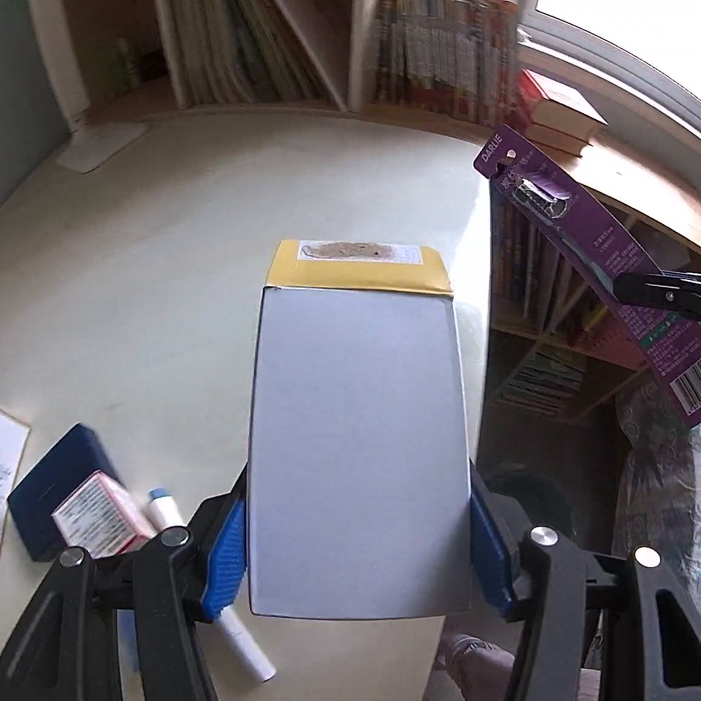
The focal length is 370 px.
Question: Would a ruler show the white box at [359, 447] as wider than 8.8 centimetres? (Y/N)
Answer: N

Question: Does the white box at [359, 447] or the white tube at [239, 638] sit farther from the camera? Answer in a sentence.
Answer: My answer is the white tube.

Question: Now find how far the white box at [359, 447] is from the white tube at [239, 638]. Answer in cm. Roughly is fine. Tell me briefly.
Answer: ~14 centimetres

